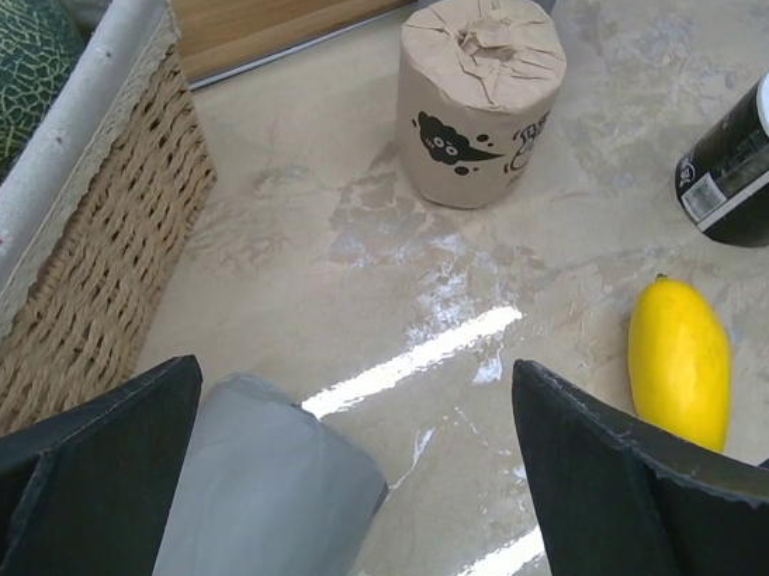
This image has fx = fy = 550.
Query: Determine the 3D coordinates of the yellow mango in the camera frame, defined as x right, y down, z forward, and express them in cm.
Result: 18.3, 4.9, 33.7
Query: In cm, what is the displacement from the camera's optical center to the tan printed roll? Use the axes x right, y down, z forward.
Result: 6.1, -13.8, 33.7
